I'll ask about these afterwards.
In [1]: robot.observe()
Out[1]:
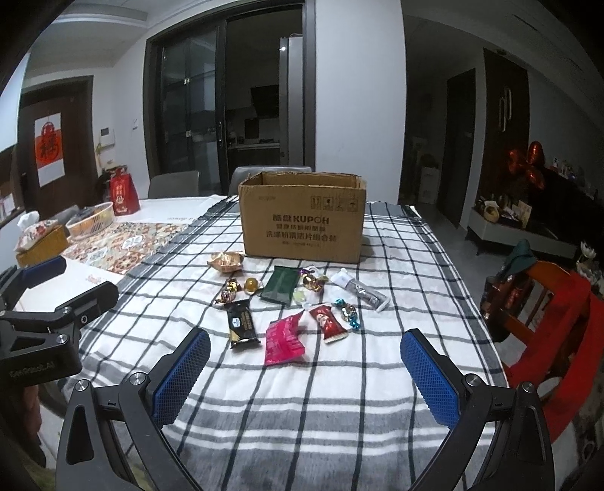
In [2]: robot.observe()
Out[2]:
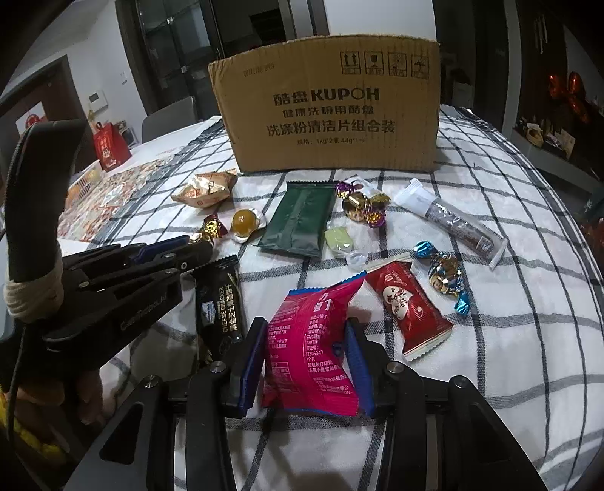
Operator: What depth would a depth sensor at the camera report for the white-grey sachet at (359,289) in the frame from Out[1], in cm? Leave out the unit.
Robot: 37.2
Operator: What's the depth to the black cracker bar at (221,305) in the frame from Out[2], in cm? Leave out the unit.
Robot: 14.8
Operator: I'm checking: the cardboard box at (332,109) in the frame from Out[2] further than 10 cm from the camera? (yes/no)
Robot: Yes.
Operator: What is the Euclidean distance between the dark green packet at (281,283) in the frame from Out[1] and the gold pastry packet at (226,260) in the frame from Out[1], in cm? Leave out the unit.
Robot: 11.5
